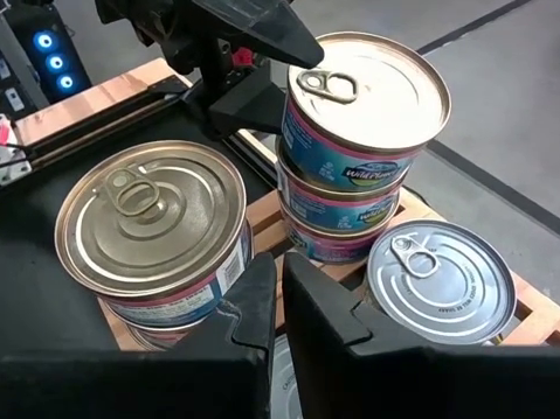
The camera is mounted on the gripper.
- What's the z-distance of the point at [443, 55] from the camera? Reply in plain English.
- It's about 7.9 feet away.
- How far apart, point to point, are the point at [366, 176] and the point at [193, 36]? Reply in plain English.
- roughly 0.4 feet
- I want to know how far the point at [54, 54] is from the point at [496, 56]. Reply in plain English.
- roughly 8.3 feet
